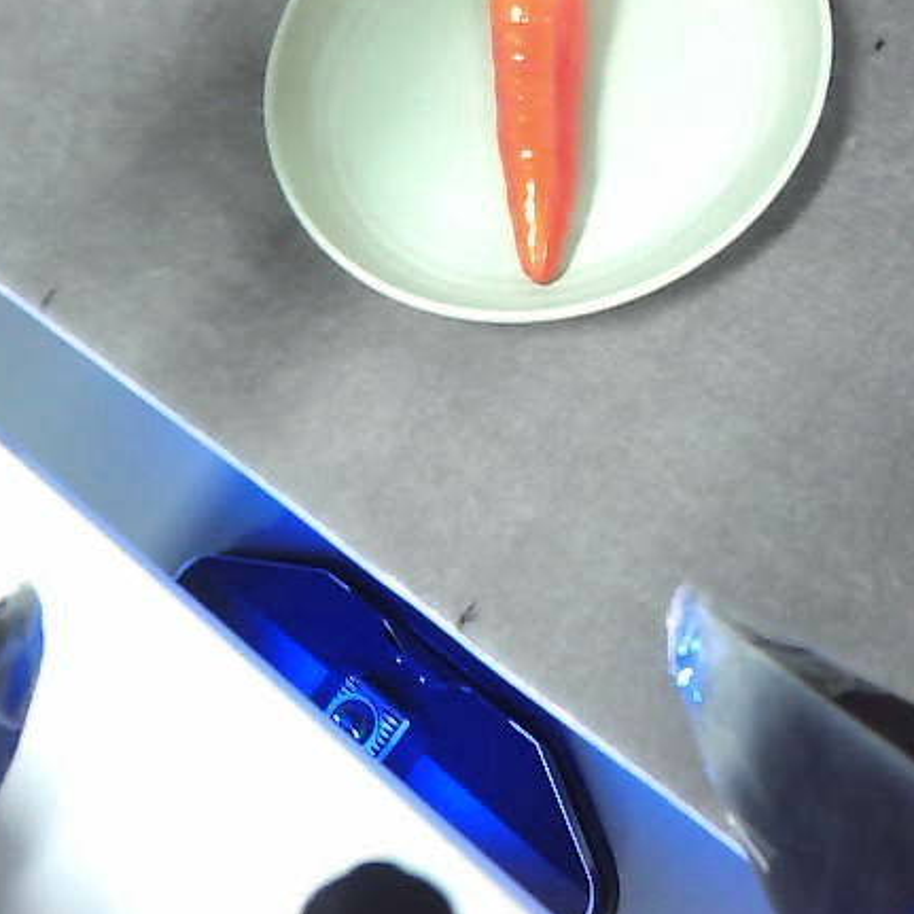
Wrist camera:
The lateral and vertical move bringing the gripper in line with the plate at <711, 13> is 5.1 inches right and 3.4 inches up.
The gripper's remaining advance to be level with the plate at <711, 13> is 10.6 inches.
